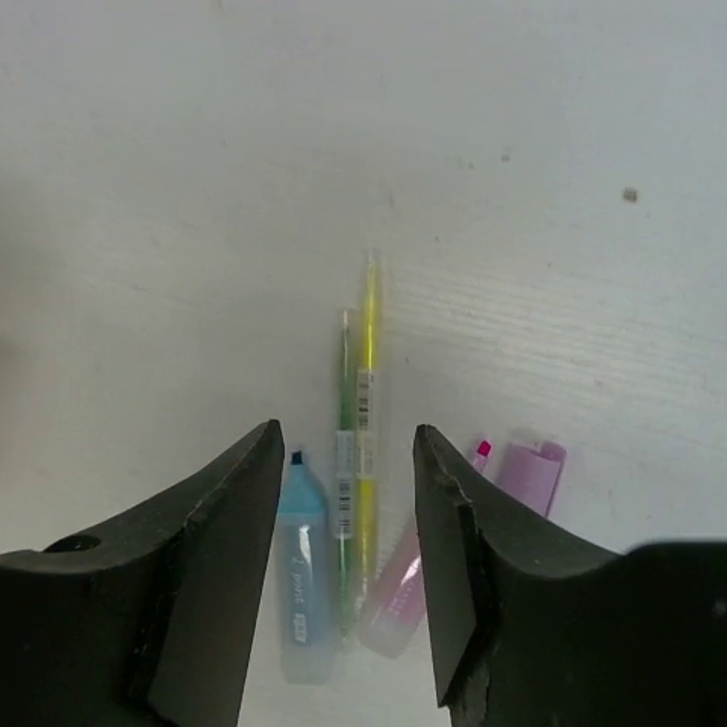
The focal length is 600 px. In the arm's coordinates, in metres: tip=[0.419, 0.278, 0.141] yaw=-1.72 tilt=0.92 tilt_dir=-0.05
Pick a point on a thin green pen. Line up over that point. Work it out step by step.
Thin green pen: pixel (343, 529)
Going straight down, the gripper lands at: (390, 415)
Error right in the picture ≈ -0.021 m
Error up in the picture ≈ -0.051 m
Picture right, in the arm's axes = (cos(yaw), sin(yaw)) = (cos(-1.72), sin(-1.72)) = (-0.149, -0.989)
Picture up, in the arm's axes = (-sin(yaw), cos(yaw)) = (0.989, -0.149)
Move = error right * picture right + error up * picture up = -0.021 * (-0.149, -0.989) + (-0.051) * (0.989, -0.149) = (-0.047, 0.028) m
Goal = tip + move = (0.419, 0.278) + (-0.047, 0.028) = (0.372, 0.306) m
Distance to move = sqrt((-0.047)^2 + 0.028^2) = 0.055 m
Lined up to begin with (within 0.02 m)? 0.055 >= 0.02, so no
